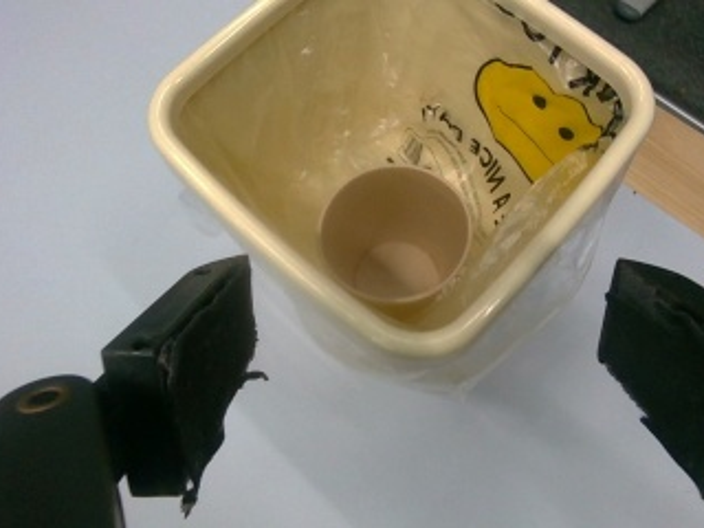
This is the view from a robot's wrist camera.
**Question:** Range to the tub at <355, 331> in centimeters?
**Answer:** roughly 15.6 centimetres

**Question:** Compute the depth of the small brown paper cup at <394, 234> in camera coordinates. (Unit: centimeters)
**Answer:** roughly 29.9 centimetres

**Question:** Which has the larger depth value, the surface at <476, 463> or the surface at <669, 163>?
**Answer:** the surface at <669, 163>

